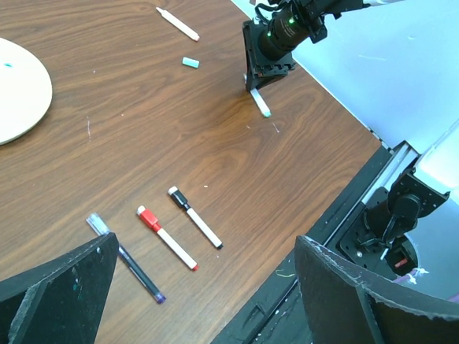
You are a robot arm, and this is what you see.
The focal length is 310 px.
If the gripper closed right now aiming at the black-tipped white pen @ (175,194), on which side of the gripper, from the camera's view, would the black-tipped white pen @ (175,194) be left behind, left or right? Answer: Left
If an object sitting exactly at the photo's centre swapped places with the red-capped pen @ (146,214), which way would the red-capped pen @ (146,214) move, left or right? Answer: Right
